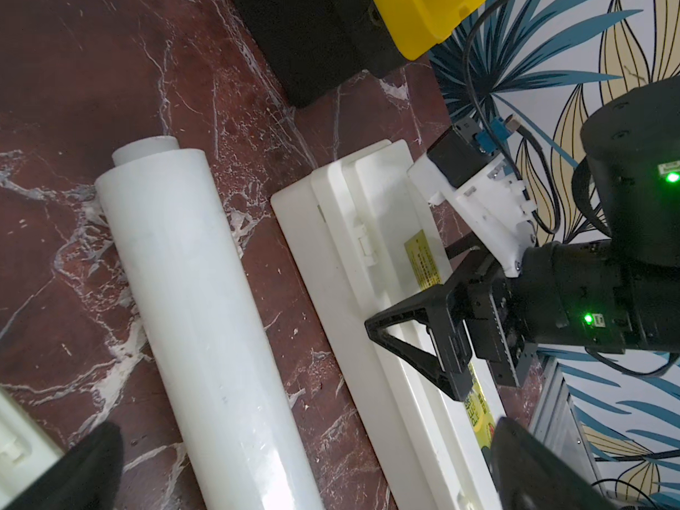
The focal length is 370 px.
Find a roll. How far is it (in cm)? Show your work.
Location: (160, 202)
Edge pixels: (160, 375), (267, 338)
Span in the image = √((267 − 160)² + (375 − 338)²) = 113 px
Physical span ≈ 6.5 cm
Distance = focal length × physical span / span in the image = 370 × 6.5 / 113 = 21.3 cm
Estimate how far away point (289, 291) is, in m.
0.330
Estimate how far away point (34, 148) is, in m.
0.227
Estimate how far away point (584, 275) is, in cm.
20.6
